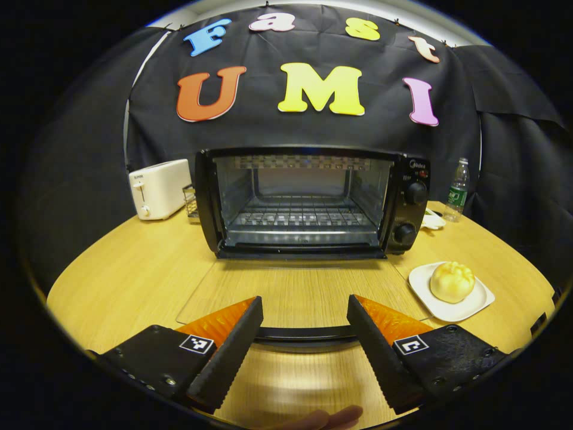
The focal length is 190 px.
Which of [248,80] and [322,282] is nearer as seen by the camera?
[322,282]

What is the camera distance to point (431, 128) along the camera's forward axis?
20.93 inches

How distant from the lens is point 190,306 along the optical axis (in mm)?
187

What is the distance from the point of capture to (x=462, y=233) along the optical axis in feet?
1.019

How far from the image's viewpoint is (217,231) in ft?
0.851

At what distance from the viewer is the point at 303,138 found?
0.602 m

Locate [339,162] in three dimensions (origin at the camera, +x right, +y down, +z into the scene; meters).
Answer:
(0.064, -0.074, 0.222)

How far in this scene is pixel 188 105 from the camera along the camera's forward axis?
1.803 ft

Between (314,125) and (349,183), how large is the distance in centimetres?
32.8

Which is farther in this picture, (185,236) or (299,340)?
(185,236)

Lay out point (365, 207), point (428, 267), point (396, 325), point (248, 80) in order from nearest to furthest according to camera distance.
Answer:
1. point (396, 325)
2. point (428, 267)
3. point (365, 207)
4. point (248, 80)

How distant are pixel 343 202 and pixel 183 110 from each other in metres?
0.705

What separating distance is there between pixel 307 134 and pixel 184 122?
1.574 feet

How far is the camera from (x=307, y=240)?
27.3cm

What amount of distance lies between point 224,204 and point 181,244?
15.1 cm

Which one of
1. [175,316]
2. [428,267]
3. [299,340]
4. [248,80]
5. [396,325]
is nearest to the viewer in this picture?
[396,325]

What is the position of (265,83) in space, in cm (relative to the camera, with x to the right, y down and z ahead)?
(-9.6, -54.0, 53.3)

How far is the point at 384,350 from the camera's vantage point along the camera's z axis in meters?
0.059

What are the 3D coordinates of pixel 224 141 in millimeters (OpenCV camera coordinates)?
(-228, -292, 609)

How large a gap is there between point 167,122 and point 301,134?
54.7cm

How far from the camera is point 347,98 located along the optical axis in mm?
542

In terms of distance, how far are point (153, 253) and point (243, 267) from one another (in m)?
0.192

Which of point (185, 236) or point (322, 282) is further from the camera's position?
point (185, 236)
